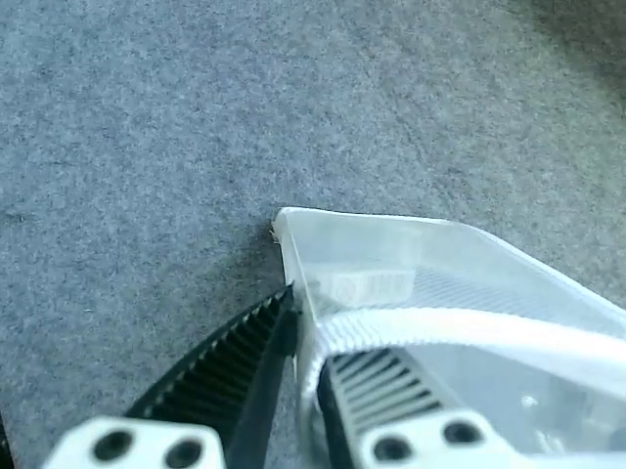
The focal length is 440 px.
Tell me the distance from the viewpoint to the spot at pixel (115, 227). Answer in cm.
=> The depth is 29.4 centimetres.
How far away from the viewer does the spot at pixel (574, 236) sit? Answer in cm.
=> Maybe 32.6 centimetres.
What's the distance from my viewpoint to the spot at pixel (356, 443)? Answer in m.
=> Somewhere near 0.076 metres.
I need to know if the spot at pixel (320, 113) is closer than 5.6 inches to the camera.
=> no
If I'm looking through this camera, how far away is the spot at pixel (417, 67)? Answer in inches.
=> It's about 14.3 inches away.
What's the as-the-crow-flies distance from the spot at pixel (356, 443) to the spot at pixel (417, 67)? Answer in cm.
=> About 34.4 centimetres.
